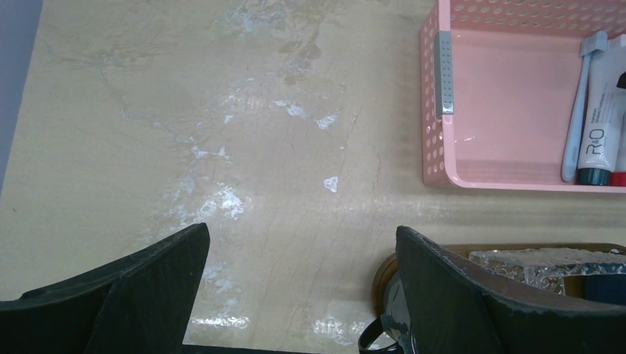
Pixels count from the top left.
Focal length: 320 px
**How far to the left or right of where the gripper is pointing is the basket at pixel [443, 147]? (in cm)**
11.9 cm to the right

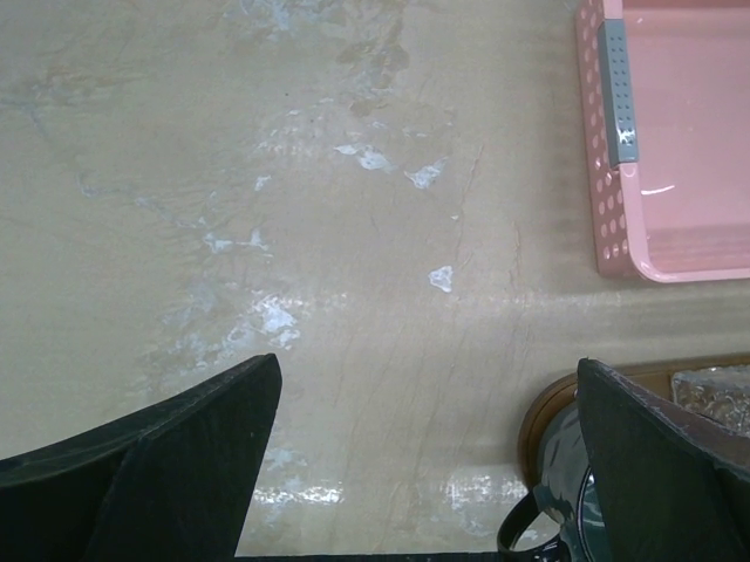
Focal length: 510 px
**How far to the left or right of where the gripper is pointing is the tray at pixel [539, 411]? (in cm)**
6.2 cm to the right

